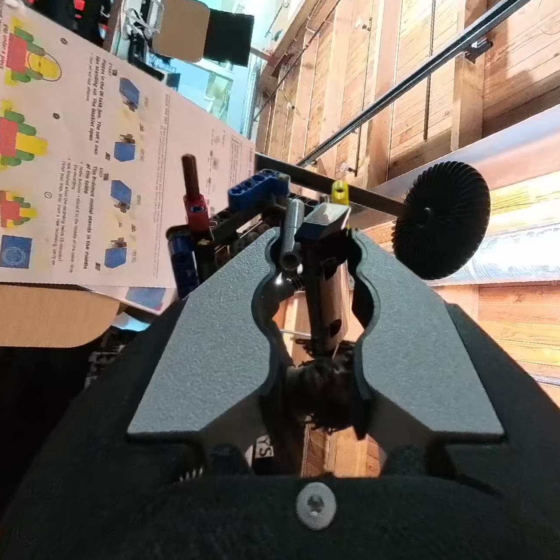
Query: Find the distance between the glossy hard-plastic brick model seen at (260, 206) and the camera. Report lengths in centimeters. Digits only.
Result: 15.7
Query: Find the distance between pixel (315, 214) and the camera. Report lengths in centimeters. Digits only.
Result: 13.1
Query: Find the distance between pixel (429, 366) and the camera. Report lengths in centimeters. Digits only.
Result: 7.3
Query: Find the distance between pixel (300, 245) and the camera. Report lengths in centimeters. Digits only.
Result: 12.4
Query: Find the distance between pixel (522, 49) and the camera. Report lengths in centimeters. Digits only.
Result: 248.5
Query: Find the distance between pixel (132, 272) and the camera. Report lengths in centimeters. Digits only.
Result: 46.1
